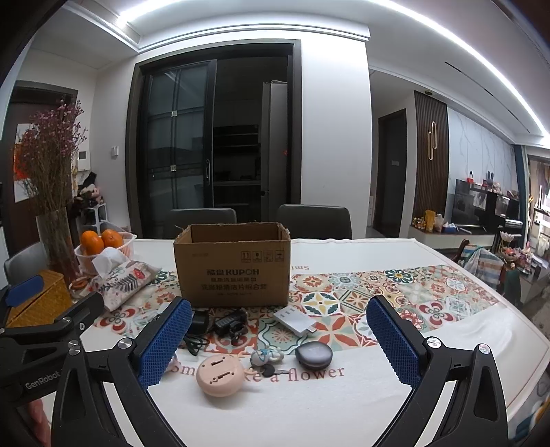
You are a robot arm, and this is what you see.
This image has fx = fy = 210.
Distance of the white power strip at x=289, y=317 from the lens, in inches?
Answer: 15.2 in
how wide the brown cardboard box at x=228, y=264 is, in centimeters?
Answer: 22.5 cm
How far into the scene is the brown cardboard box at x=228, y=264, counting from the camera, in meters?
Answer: 0.394 m
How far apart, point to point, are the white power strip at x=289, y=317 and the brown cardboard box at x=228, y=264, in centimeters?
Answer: 15.5 cm
